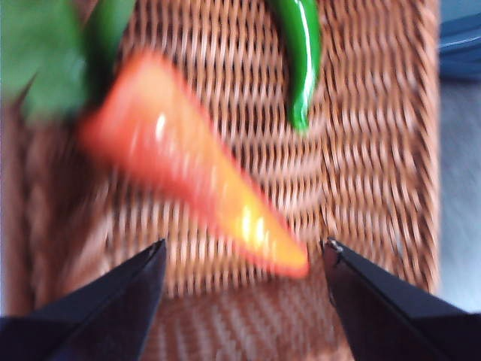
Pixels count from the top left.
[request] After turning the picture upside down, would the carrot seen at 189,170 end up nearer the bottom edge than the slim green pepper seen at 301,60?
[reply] No.
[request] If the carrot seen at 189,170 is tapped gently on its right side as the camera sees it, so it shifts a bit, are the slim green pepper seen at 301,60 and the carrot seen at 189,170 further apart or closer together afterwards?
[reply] Further apart.
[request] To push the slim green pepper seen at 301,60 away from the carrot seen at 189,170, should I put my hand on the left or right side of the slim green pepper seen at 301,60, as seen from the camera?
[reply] Left.
